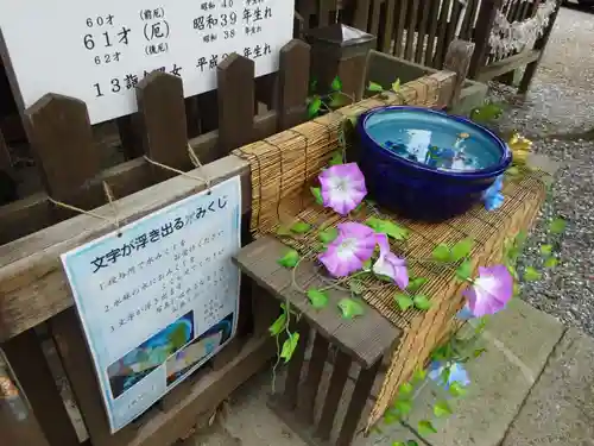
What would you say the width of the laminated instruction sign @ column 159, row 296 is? about 0.35 meters
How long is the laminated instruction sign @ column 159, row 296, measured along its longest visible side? about 0.51 meters
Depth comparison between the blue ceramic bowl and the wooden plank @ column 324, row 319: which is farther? the blue ceramic bowl
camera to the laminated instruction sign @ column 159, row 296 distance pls about 1.26 meters
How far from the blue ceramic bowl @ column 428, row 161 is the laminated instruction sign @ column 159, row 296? about 0.59 meters
